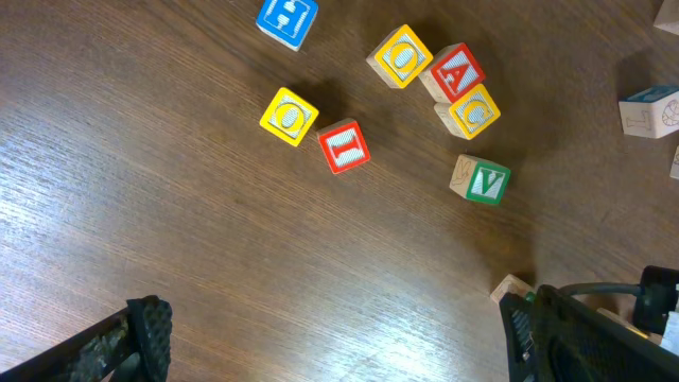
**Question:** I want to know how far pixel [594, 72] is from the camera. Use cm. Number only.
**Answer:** 27.9

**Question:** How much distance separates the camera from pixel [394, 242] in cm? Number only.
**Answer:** 30.5

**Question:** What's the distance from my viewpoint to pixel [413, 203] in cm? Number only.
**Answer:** 29.6

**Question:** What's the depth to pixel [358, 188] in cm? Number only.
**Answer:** 28.7

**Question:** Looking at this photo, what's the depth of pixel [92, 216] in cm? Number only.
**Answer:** 27.1

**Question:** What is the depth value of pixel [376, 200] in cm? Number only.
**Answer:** 29.2

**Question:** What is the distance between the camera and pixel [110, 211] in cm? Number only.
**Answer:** 27.1

